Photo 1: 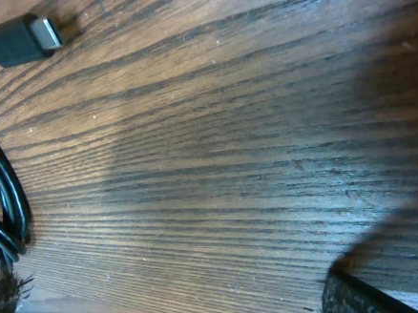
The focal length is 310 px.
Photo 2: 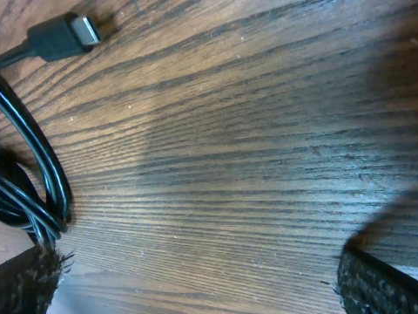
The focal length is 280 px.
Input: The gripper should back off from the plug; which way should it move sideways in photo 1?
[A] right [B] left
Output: A
